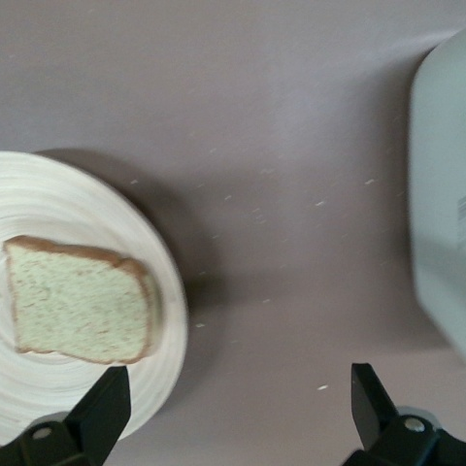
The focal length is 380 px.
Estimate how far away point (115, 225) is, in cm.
32.6
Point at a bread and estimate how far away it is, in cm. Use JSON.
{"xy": [79, 301], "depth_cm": 34.0}
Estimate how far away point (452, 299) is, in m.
0.25
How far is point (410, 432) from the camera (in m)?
0.10
